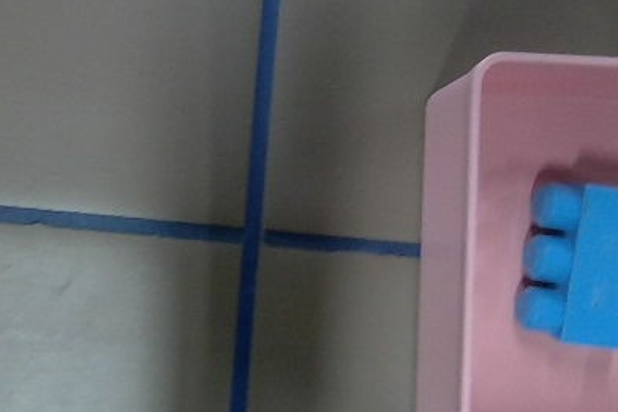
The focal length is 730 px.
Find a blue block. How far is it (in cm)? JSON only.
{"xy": [579, 262], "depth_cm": 43.5}
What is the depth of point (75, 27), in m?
0.441
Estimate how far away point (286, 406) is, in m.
0.478
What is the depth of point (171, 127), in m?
0.453
